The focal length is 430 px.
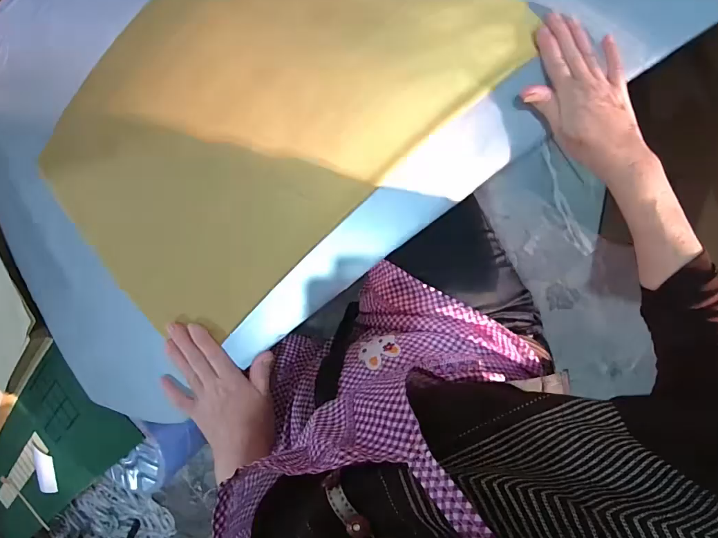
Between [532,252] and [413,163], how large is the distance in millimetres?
582

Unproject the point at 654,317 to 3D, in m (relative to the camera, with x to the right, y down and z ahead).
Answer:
(0.264, 0.037, 0.312)

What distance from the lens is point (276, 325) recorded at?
0.412m

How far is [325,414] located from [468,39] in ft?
1.165

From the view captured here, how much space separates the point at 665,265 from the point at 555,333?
2.003ft

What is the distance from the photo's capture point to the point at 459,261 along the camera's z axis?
445 mm

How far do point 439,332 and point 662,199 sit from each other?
0.254 meters

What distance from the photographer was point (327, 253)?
391 millimetres

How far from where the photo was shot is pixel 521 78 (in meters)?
0.344

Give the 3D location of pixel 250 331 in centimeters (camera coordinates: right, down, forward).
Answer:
(-11.0, 6.2, 41.7)

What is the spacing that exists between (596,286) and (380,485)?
82.4 centimetres

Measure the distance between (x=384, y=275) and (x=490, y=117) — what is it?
0.215 m

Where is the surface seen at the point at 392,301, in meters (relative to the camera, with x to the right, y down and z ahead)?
(0.037, 0.036, 0.465)

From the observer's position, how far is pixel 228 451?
365mm

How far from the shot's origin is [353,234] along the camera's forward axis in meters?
0.384

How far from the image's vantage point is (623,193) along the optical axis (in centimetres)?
30.5

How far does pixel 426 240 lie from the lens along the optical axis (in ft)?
1.511

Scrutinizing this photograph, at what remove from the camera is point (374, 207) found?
37.7cm
